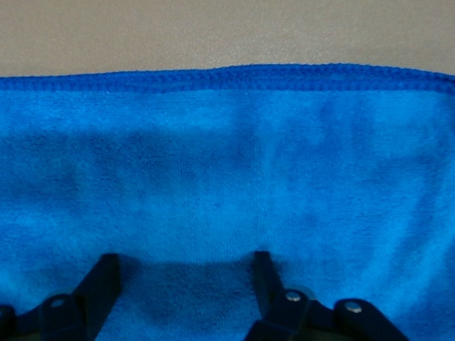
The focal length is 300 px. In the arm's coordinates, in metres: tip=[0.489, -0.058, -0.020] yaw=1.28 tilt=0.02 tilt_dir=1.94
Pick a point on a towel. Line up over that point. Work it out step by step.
Towel: at (181, 172)
Where the gripper would land: (186, 264)
Gap right in the image ≈ 0.000 m
Gap up in the image ≈ 0.053 m
Image right, in the arm's axes = (cos(yaw), sin(yaw)) = (cos(1.28), sin(1.28)) = (0.287, 0.958)
Image up, in the arm's axes = (-sin(yaw), cos(yaw)) = (-0.958, 0.287)
Move = gap right * image right + gap up * image up = 0.000 * (0.287, 0.958) + 0.053 * (-0.958, 0.287) = (-0.051, 0.015) m
Target = tip + move = (0.489, -0.058) + (-0.051, 0.015) = (0.438, -0.043) m
Length of the move = sqrt((-0.051)^2 + 0.015^2) = 0.053 m
Lined up before the move (within 0.02 m)? 0.053 >= 0.02, so no
